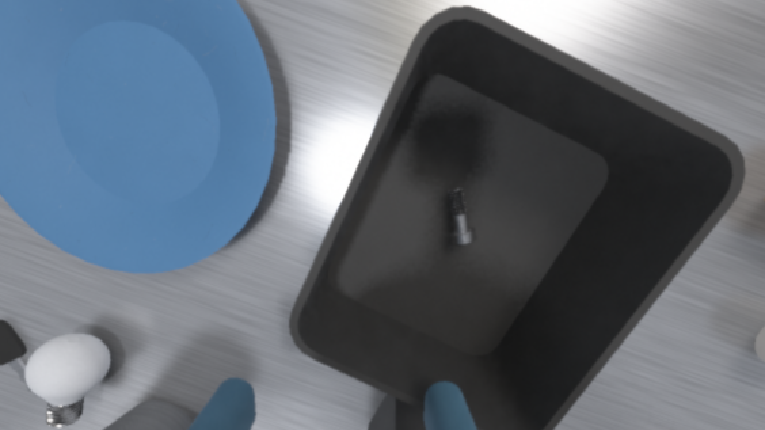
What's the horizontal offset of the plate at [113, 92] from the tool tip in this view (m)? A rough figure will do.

0.12 metres to the left

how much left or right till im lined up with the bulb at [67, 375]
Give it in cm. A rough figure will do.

15 centimetres to the left

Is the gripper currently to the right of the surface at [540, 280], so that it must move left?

No

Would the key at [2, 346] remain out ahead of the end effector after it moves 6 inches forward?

No

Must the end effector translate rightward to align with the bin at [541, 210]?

Yes

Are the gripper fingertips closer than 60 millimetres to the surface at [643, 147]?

No

